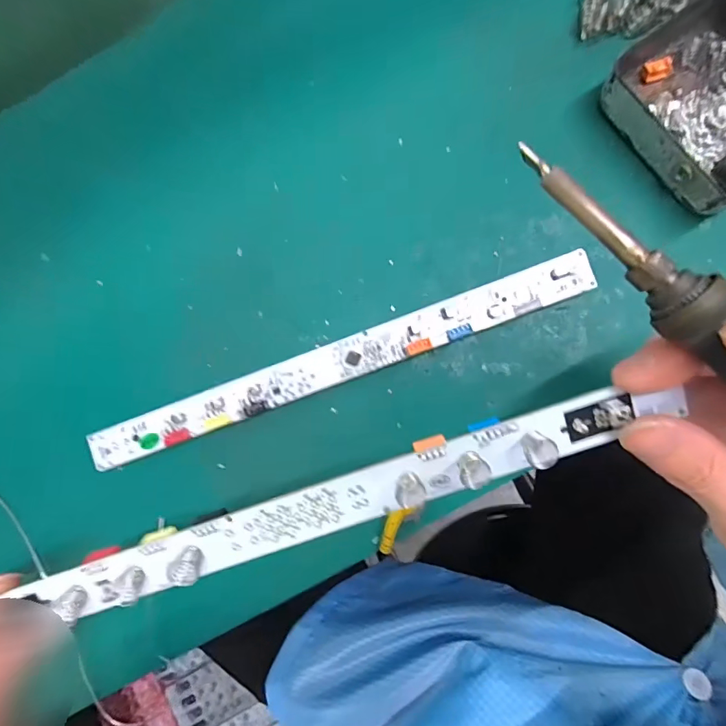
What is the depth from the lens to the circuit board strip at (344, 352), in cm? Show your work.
Opposite edges: (91, 457), (590, 268)
Actual size across the line of sight: about 29.1 cm
Size in the image = sqrt((590 - 91)^2 + (457 - 268)^2) = 534 px
Focal length: about 440 px
Depth = focal length * actual size / size in the image = 440 * 29.1 / 534 = 24.0 cm
